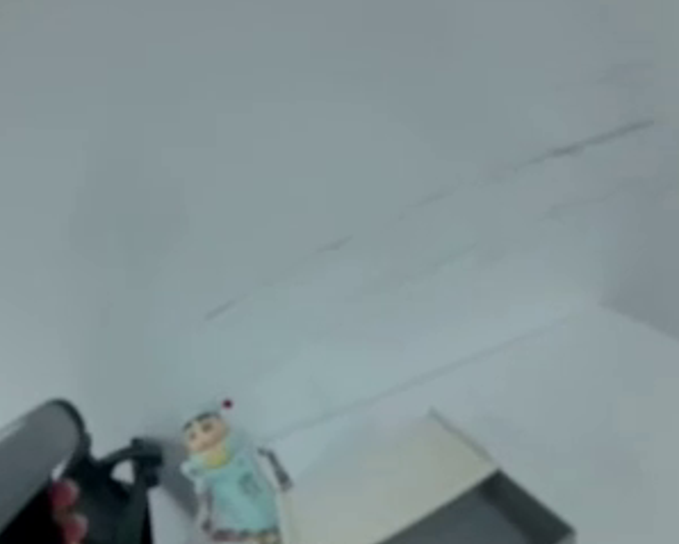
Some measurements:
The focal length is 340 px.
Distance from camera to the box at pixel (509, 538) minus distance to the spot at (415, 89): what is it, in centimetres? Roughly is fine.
-34 centimetres
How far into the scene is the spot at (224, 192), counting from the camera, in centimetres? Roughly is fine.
63 centimetres
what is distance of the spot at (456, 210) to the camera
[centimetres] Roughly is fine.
63 centimetres
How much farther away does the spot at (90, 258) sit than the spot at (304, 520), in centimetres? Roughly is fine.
33 centimetres
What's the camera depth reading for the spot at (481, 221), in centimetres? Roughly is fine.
63 centimetres
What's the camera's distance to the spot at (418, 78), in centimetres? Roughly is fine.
60 centimetres
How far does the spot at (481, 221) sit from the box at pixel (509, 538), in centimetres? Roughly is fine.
51 centimetres
